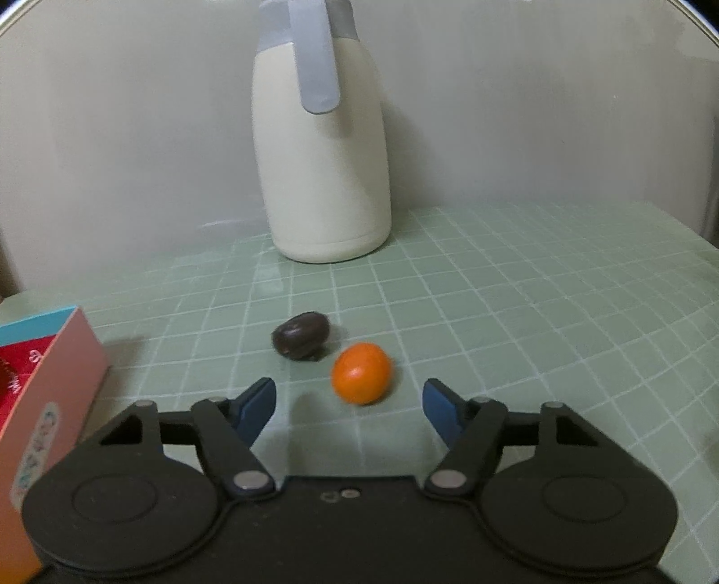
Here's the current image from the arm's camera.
How far off is the small orange fruit near column 361, row 373 from whoever took this picture in inches? Reply in plain English.
Somewhere near 6.4 in.

Find the true width of the small orange fruit near column 361, row 373. (in inches) Reply in plain English.
About 1.2 in, judging by the image.

Say which is more distant from the camera: the green checked tablecloth near column 517, row 315 or the grey handle near column 317, row 64. Reply in plain English.
The farther one is the green checked tablecloth.

Checking: how far is the grey handle near column 317, row 64 from the small orange fruit near column 361, row 373 in inches? Reply in plain English.
Roughly 7.9 in.

